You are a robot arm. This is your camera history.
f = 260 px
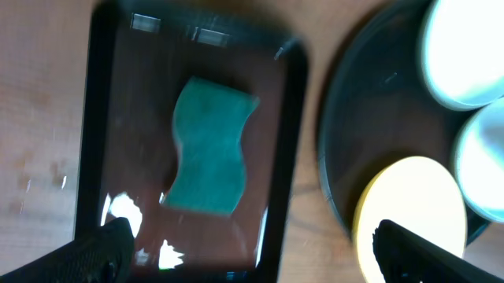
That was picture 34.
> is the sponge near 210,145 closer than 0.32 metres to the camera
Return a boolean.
True
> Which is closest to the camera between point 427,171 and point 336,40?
Point 336,40, I think.
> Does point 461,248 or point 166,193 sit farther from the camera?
Point 461,248, by depth.
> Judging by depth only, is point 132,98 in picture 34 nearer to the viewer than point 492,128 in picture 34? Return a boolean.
True
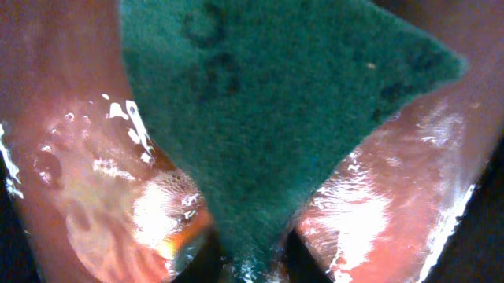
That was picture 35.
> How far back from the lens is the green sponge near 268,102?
Maybe 0.077 metres.
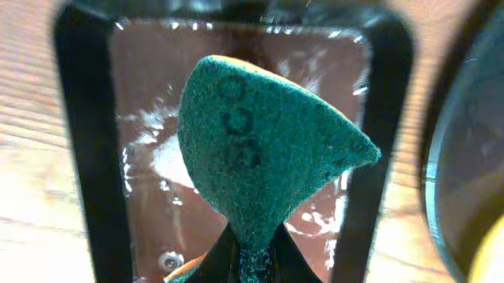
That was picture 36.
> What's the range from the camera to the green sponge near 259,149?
Somewhere near 0.072 metres.
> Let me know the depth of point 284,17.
It's roughly 0.161 metres from the lens.
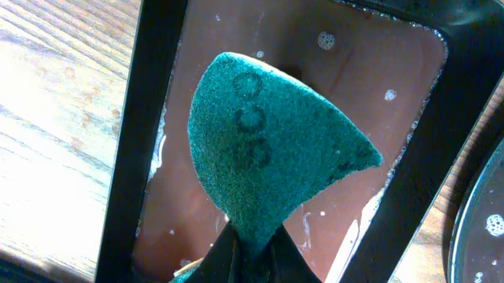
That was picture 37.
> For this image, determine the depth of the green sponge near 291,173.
Approximately 0.076 metres.
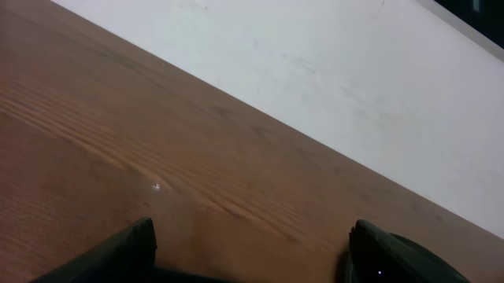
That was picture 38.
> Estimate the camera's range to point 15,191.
Approximately 0.220 metres.
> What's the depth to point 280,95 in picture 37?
Estimated at 0.075 metres.
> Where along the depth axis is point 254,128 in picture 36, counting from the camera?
0.072 metres or so.
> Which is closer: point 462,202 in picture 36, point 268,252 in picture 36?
Point 268,252 in picture 36 is in front.
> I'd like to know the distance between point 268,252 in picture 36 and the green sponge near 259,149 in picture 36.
Looks like 0.031 metres.
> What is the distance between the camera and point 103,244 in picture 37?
I'd estimate 0.178 metres.
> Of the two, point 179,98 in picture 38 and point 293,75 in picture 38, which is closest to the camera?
Point 179,98 in picture 38 is closest.
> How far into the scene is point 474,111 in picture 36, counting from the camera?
I'd estimate 0.184 metres.
